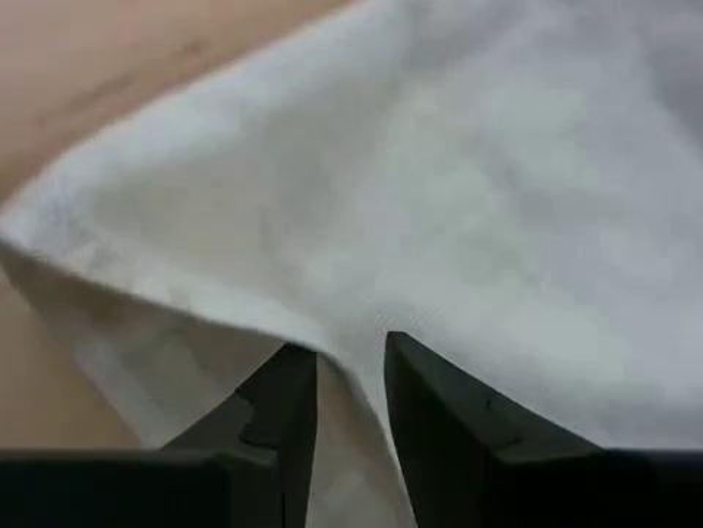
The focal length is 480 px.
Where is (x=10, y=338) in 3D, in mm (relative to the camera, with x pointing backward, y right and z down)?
(-110, -85, 18)

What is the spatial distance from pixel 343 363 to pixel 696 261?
0.20 metres

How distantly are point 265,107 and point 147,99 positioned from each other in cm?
3.7

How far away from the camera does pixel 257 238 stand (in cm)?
14.7

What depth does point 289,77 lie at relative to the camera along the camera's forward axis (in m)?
0.16

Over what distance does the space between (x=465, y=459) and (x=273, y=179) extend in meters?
0.11

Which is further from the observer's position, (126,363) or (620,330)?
(620,330)

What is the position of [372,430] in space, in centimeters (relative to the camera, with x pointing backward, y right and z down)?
(-15.0, 0.6, 5.2)

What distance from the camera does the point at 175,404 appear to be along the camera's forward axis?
127mm

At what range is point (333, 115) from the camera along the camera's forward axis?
16.6 cm

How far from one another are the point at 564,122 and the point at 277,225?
5.75 inches

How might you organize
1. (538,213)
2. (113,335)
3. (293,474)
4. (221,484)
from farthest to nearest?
1. (538,213)
2. (113,335)
3. (293,474)
4. (221,484)

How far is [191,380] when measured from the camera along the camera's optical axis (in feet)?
0.43

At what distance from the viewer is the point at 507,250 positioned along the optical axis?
0.19 meters

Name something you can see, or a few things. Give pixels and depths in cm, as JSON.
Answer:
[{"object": "towel", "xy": [337, 360], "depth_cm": 14.7}]

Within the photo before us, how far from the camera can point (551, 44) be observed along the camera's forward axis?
22.5 cm

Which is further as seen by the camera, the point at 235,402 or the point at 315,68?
the point at 315,68

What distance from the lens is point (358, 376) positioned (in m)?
0.15
